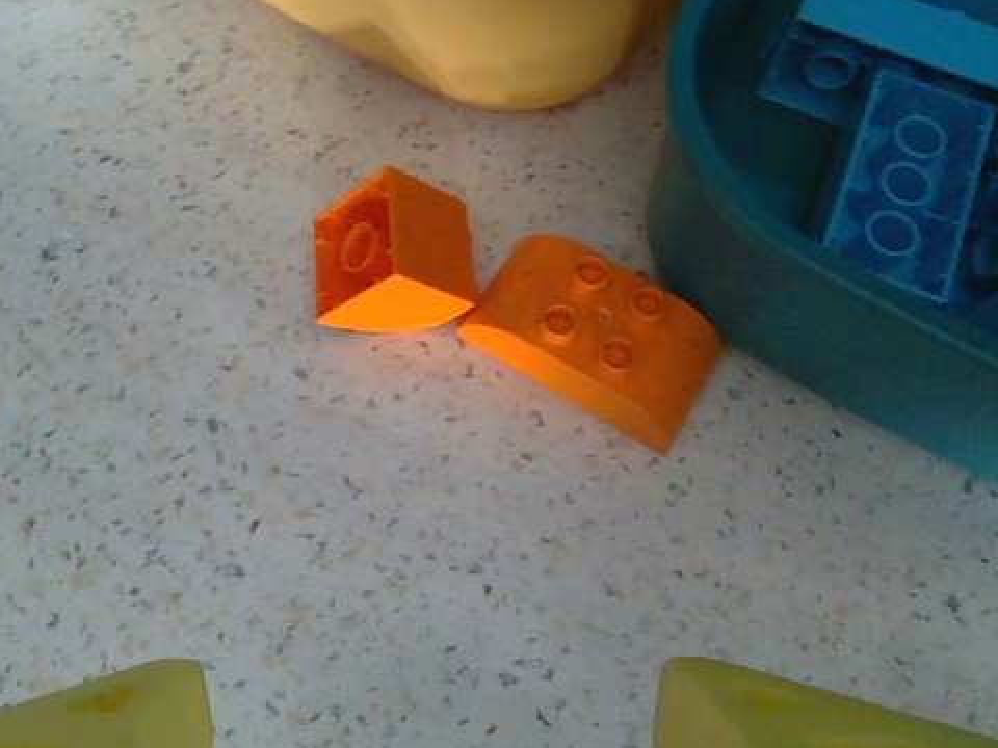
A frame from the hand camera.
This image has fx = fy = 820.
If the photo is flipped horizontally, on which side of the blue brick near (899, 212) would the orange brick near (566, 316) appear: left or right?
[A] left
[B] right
B

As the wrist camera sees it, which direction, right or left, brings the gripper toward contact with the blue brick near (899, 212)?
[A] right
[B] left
A

